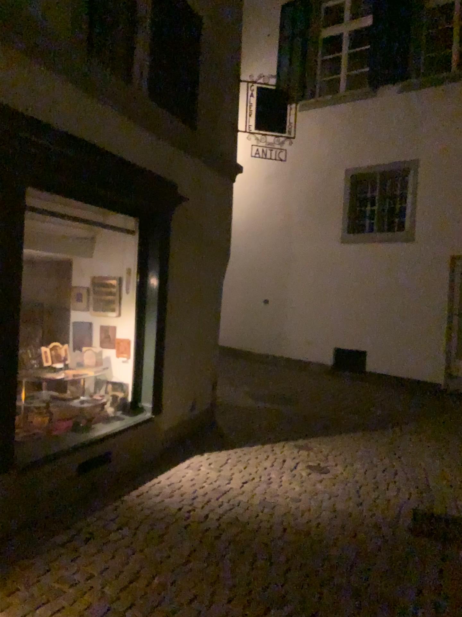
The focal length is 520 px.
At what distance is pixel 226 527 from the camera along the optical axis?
3.40 meters

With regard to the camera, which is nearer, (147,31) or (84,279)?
(147,31)

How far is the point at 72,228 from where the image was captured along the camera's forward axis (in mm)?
4445

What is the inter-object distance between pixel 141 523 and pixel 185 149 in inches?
128

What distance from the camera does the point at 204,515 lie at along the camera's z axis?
3.54m

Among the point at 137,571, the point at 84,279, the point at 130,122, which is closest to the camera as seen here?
the point at 137,571

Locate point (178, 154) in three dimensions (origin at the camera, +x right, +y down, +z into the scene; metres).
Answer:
(-0.48, -1.35, 4.75)

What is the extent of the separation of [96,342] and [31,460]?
5.22 feet

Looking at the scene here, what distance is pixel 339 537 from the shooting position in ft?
11.2

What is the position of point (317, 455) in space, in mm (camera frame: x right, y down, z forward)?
(843, 1478, 4973)

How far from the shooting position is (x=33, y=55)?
302 centimetres

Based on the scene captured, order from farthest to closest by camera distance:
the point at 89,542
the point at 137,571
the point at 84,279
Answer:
1. the point at 84,279
2. the point at 89,542
3. the point at 137,571

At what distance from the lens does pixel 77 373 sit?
455 cm

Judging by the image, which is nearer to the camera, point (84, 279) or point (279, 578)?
point (279, 578)

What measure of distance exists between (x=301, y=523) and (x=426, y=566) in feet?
2.70

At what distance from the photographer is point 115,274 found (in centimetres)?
466

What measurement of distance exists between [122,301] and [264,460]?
1.94 metres

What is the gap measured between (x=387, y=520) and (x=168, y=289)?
8.57 ft

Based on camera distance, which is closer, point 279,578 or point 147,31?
point 279,578

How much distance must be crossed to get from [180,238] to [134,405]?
1.57 metres

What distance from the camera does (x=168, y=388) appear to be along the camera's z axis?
4.84 metres

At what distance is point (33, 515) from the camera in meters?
3.17

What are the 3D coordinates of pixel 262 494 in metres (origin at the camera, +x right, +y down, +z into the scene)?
(0.25, 1.48, 3.99)
